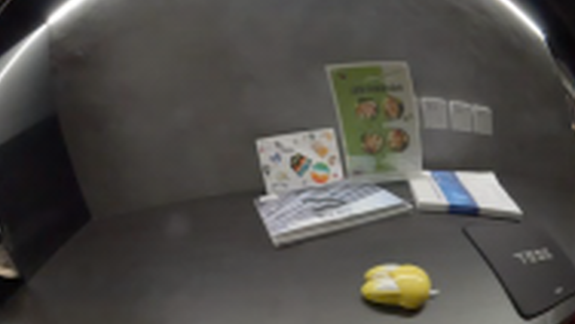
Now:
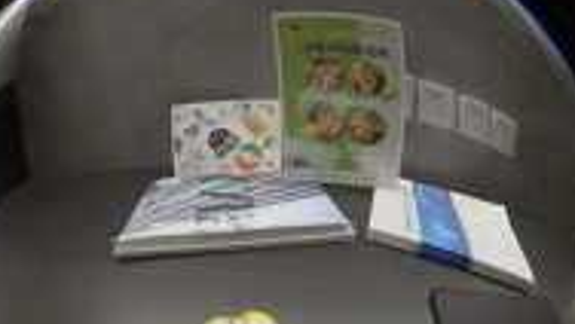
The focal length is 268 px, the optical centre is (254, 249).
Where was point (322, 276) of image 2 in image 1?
[407, 231]
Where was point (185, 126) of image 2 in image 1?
[269, 155]
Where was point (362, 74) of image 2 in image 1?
[389, 105]
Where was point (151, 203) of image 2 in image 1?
[271, 212]
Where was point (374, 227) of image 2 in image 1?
[421, 201]
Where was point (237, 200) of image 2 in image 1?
[332, 201]
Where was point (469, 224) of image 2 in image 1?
[472, 189]
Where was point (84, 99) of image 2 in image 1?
[157, 138]
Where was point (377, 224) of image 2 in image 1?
[422, 199]
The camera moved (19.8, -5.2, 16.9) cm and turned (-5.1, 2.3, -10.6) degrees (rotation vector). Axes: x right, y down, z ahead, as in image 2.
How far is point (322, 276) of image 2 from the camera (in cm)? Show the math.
Match in image 1: (407, 231)
Lens distortion: too large to triangulate
Depth ≈ 27.9 cm
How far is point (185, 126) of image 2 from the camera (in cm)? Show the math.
Match in image 1: (269, 155)
Lens distortion: too large to triangulate
Depth ≈ 47.2 cm
